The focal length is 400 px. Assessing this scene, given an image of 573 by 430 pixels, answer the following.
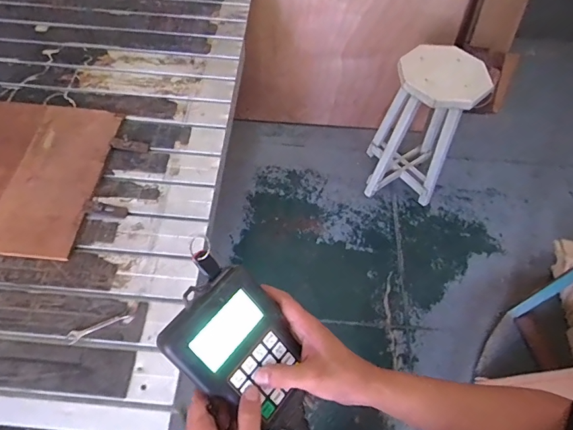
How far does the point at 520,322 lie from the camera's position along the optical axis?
5.156ft

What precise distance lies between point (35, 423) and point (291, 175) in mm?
1460

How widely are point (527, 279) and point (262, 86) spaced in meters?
1.503

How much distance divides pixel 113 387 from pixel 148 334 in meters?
0.108

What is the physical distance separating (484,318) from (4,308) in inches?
63.40

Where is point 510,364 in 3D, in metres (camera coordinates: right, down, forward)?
(0.824, 0.552, 1.504)

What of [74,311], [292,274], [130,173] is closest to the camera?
[74,311]

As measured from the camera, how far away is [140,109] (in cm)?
108.7

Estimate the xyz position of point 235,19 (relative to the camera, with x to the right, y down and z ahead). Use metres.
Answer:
(-0.176, -0.676, 1.369)

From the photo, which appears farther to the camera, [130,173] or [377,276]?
[377,276]

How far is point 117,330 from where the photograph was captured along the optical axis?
0.782m

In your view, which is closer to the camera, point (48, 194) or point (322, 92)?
point (48, 194)

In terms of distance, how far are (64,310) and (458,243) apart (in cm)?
159.0

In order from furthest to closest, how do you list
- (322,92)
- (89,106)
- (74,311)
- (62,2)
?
(322,92) → (62,2) → (89,106) → (74,311)

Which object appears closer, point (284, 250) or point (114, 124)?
point (114, 124)

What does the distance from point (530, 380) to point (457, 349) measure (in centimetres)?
27.5

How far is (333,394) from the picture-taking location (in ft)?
1.272

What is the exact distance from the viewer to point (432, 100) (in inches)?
55.33

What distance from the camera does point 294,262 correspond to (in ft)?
5.685

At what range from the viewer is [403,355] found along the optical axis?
154.4cm

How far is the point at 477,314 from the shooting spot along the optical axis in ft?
5.363

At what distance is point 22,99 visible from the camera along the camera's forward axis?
1098 millimetres

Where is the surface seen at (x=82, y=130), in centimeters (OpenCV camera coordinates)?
(-54.0, -22.2, 103.1)
